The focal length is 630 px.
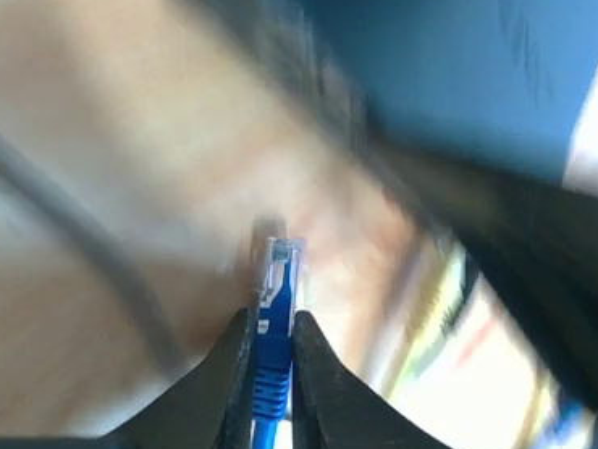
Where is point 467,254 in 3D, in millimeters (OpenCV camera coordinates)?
(36, 6, 134)

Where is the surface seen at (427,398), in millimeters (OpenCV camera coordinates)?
(50, 68, 246)

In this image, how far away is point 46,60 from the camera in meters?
0.099

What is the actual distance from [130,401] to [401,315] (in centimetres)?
10.9

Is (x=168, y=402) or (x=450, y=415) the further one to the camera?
(x=450, y=415)

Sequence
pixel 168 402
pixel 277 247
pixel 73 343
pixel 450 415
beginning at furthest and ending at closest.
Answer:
pixel 450 415, pixel 277 247, pixel 73 343, pixel 168 402

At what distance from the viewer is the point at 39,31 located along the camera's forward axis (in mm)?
97

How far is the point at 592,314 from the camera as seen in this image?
0.112 metres

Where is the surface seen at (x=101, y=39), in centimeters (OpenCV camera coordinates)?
(-3.3, -3.1, 10.6)

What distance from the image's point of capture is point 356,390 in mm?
97

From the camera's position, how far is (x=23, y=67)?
0.096m

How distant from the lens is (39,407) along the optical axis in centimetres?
11.2

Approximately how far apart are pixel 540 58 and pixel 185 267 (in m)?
0.118

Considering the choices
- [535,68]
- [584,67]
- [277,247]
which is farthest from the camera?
[584,67]

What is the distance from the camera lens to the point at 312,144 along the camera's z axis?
15.6 cm

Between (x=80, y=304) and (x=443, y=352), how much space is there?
6.62 inches

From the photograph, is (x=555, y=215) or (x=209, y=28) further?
(x=209, y=28)

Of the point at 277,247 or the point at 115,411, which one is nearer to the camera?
the point at 115,411

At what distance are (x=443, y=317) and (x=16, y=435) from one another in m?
0.166

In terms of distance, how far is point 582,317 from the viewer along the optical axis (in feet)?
0.372

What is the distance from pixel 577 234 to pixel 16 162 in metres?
0.087

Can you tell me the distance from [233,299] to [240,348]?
30mm

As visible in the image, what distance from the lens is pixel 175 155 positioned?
0.406 ft
